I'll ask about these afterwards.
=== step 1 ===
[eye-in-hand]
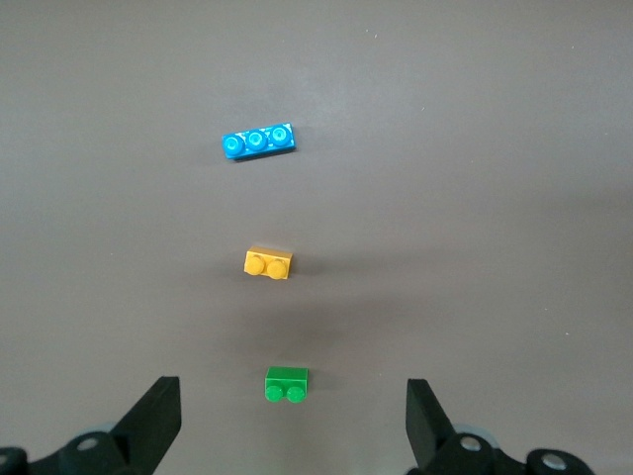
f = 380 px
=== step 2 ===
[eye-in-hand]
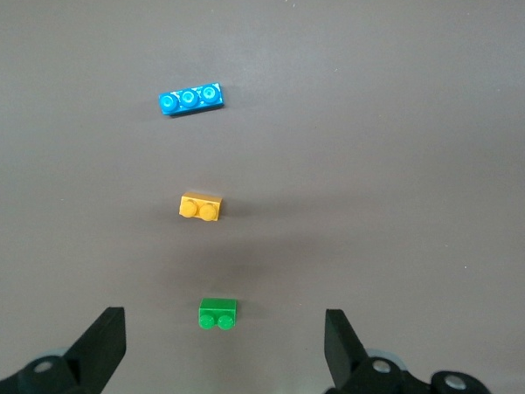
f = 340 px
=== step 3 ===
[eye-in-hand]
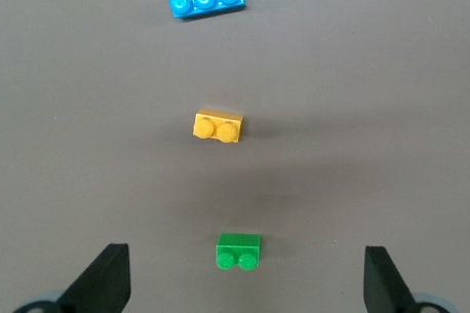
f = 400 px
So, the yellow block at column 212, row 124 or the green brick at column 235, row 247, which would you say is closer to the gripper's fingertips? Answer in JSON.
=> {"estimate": "yellow block"}
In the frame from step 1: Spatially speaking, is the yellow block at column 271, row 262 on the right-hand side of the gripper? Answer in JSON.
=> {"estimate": false}
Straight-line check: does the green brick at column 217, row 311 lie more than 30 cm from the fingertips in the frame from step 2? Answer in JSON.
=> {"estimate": true}
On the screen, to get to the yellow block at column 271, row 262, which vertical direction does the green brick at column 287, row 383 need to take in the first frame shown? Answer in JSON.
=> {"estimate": "up"}
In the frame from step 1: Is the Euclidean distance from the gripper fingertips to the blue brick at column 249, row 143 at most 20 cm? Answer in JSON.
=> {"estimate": false}
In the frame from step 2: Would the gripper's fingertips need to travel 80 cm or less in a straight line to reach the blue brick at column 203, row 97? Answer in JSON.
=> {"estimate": true}
